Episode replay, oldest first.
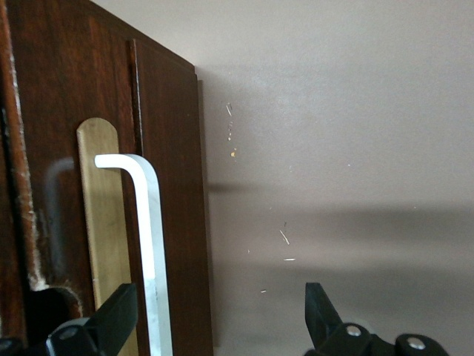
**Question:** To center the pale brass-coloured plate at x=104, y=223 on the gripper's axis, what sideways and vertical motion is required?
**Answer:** Shift it 65 mm to the left and 39 mm up.

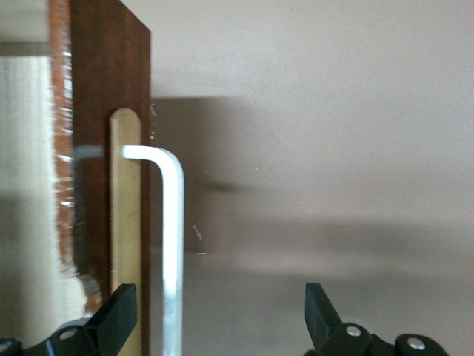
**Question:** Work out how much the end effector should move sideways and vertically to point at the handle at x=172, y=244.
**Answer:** The move is 24 mm to the left and 30 mm up.

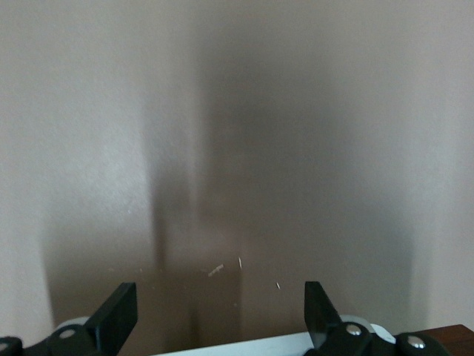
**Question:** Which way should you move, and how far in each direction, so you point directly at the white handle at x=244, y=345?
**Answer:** 14 mm to the right and 47 mm down, roughly.

